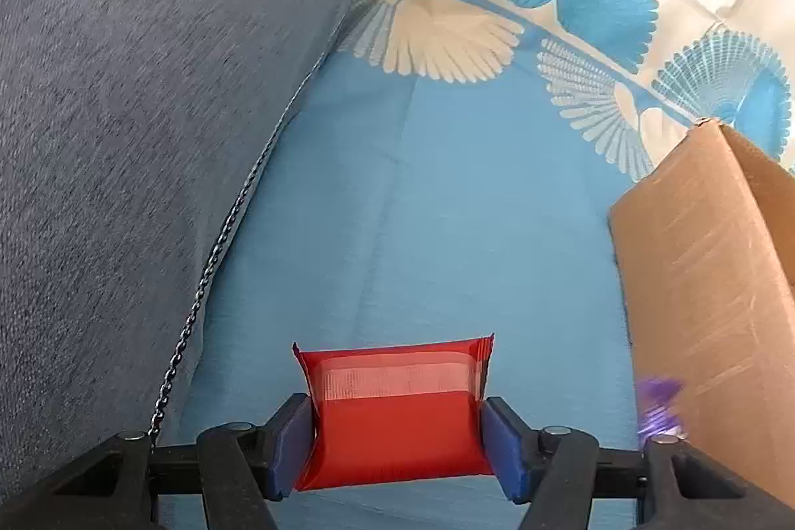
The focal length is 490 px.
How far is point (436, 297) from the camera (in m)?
0.286
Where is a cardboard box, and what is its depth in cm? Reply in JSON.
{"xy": [754, 301], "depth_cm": 22.3}
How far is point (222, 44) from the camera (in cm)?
14.6
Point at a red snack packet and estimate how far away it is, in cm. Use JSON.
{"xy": [395, 411], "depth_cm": 13.9}
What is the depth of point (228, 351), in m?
0.228
